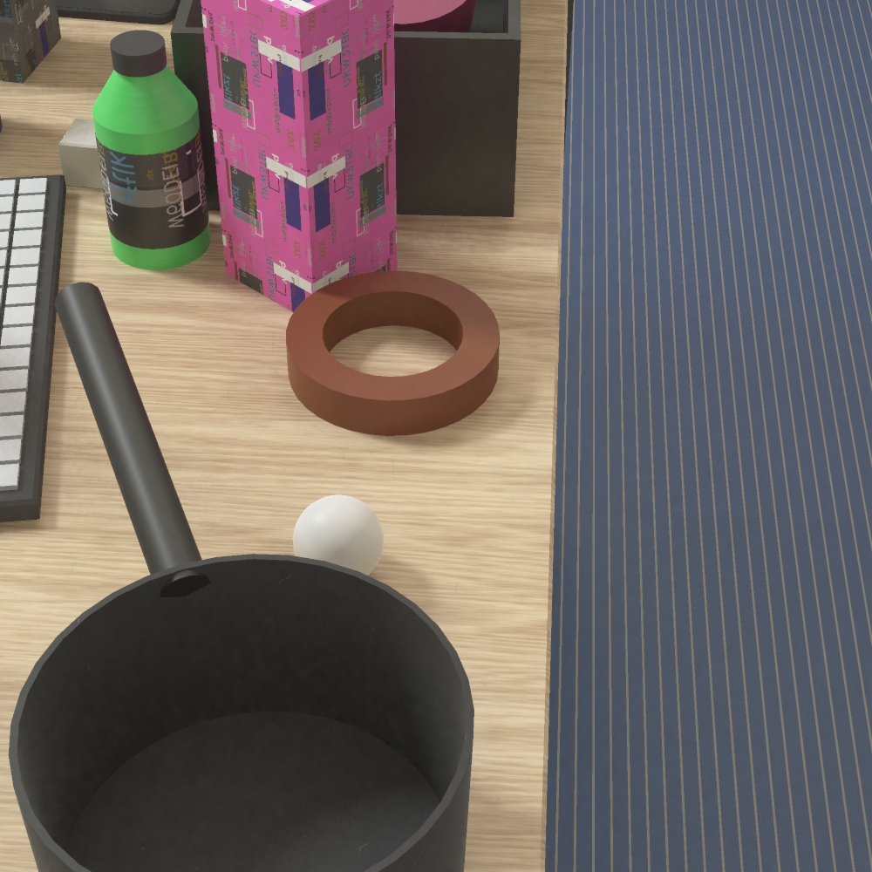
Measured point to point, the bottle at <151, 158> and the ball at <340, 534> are 289 millimetres apart.
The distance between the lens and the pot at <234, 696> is 742 millimetres.
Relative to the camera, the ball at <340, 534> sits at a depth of 786 millimetres.
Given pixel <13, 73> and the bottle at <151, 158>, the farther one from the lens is pixel <13, 73>.
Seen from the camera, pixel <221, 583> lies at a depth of 700 millimetres.
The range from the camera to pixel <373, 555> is 795 millimetres.
